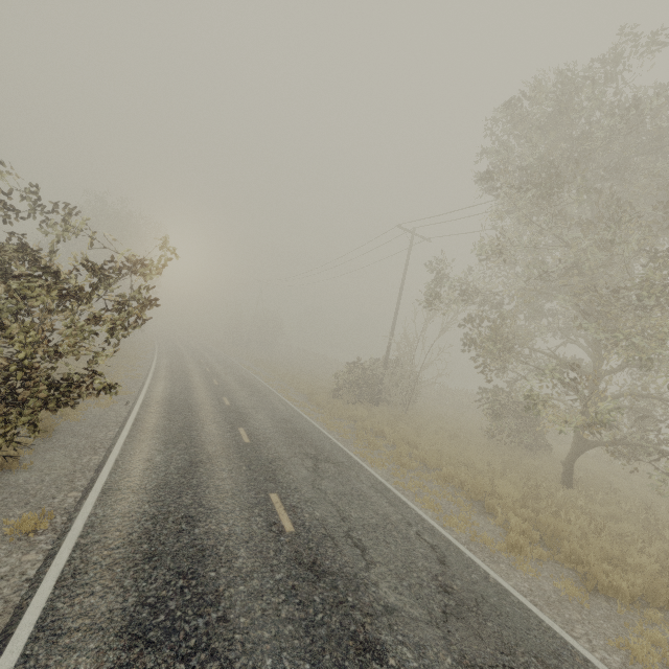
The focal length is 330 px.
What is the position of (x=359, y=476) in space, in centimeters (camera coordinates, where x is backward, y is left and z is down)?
(-1002, -74, 424)

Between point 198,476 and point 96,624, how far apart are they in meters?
4.15

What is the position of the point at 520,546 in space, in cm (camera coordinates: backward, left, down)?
(-763, -423, 483)

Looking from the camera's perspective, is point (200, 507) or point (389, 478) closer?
point (200, 507)

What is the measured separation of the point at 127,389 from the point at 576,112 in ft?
67.1

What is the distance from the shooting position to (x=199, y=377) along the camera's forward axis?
21.3 metres

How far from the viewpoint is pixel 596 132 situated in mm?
9352

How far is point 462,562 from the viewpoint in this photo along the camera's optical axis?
6613mm

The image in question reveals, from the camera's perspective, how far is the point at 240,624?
435cm

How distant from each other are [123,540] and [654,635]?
9020 mm

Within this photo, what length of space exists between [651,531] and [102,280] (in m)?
15.6

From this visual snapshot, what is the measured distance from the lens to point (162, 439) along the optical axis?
10.3 metres

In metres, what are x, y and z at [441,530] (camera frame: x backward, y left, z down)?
(-7.77, -2.49, 4.55)

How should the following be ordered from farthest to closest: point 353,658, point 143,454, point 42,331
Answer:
point 143,454, point 42,331, point 353,658

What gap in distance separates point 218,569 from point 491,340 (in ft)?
36.6

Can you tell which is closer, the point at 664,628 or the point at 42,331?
the point at 42,331

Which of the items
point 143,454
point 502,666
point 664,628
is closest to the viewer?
point 502,666

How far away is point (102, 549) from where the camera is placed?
17.6ft

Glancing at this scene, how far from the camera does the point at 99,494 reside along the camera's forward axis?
691 cm

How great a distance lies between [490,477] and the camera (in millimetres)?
11625

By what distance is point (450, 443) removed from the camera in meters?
15.5

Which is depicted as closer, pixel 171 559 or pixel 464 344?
pixel 171 559
